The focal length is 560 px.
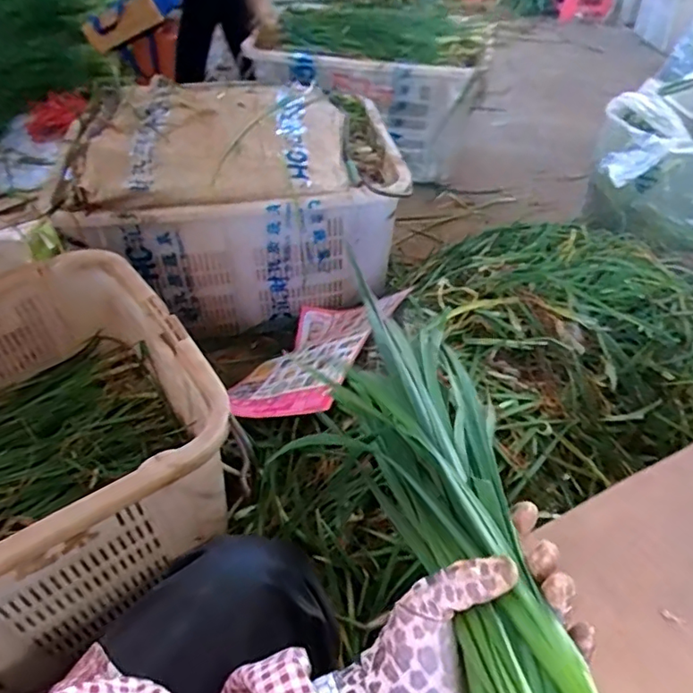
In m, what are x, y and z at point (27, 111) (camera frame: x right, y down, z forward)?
(-1.027, -0.756, 1.798)

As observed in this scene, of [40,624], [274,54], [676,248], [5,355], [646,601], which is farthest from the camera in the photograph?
[274,54]

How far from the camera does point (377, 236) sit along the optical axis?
108.9 cm

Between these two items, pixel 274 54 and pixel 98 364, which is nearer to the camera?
pixel 98 364

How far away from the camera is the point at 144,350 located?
93.1 cm

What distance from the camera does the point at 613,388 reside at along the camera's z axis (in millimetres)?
904

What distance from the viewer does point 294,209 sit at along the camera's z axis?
0.98 m

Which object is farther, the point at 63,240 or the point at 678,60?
the point at 678,60

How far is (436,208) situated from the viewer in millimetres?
1597

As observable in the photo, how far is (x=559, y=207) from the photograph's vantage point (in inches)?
62.21

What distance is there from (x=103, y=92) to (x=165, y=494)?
0.96m

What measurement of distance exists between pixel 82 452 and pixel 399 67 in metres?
1.19

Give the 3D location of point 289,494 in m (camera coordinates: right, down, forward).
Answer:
(-0.085, 0.220, 0.828)

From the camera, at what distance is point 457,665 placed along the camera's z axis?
0.29 meters

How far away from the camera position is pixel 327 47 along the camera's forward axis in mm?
1555

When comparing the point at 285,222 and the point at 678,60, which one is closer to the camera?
the point at 285,222

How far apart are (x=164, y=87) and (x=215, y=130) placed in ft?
0.87

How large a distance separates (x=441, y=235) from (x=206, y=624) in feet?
4.22

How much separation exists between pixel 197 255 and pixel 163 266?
7.3 centimetres

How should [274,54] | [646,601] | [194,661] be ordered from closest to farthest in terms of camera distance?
[194,661], [646,601], [274,54]

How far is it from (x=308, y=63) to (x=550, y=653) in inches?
58.62

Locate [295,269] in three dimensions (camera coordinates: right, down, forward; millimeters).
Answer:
(-100, -151, 1100)

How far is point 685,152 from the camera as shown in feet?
3.23
